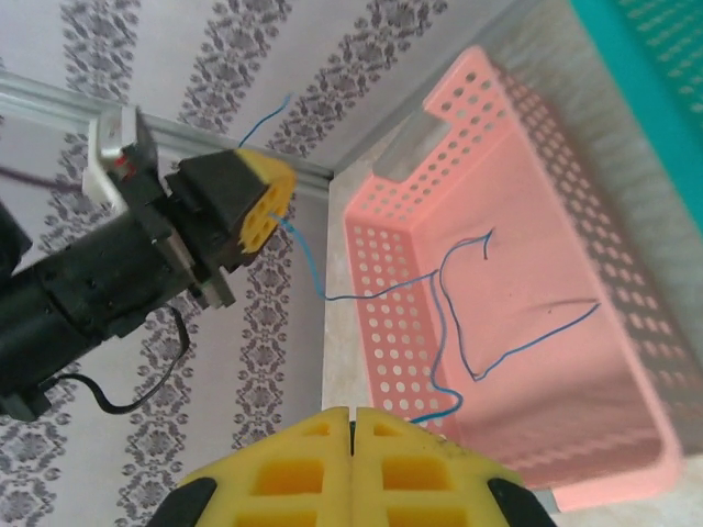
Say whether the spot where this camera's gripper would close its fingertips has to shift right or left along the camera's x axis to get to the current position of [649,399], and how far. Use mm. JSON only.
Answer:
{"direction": "right", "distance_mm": 122}

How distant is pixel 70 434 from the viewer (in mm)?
506

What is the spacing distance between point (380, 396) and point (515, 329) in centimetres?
12.1

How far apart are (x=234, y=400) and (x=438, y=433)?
13.71 inches

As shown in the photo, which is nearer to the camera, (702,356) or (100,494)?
(702,356)

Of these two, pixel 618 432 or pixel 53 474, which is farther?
pixel 53 474

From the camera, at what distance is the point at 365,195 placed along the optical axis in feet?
1.410

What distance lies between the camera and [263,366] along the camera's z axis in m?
0.643

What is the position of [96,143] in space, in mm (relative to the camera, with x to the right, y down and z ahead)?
(-151, -74, 253)

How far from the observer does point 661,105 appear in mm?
169

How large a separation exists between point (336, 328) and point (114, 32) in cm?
43.9

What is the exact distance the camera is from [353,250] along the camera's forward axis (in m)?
0.429

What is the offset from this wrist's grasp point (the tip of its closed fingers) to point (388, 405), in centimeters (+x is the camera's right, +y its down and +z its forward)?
(2.9, 7.8, 26.1)

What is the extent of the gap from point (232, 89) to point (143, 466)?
49.1cm

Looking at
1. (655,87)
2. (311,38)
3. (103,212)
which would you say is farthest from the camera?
(103,212)

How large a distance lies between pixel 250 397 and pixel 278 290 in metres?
0.167

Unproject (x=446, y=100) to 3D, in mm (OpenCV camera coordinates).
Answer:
(76, -134, 344)

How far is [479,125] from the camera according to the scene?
14.43 inches

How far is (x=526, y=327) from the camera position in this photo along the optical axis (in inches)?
12.93

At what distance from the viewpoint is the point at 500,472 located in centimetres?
6.5

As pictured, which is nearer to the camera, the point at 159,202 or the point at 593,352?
the point at 159,202

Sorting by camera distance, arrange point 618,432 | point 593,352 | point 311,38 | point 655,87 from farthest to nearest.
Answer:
1. point 311,38
2. point 593,352
3. point 618,432
4. point 655,87

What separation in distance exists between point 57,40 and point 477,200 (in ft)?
1.628

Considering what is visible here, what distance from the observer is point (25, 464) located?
0.479 metres

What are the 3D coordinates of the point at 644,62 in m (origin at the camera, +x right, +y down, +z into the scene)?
(0.122, -0.086, 0.179)

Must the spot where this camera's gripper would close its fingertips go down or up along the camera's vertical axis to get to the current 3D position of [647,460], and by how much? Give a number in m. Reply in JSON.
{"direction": "down", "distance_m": 0.073}

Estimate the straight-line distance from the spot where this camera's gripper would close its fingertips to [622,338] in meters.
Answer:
0.153
